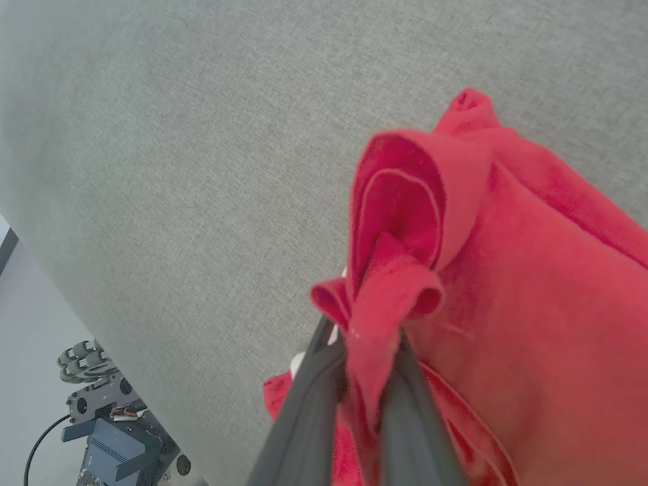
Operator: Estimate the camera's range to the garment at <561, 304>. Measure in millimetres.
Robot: The depth is 114 millimetres.
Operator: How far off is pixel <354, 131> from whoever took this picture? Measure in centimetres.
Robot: About 17.3 centimetres from the camera.
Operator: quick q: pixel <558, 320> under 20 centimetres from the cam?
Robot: Yes
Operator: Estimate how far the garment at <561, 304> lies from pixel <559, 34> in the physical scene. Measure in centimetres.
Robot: Looks like 12.6 centimetres.
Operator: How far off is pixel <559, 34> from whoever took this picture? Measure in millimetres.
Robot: 143 millimetres or so.
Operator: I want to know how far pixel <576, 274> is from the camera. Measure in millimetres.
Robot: Roughly 113 millimetres.
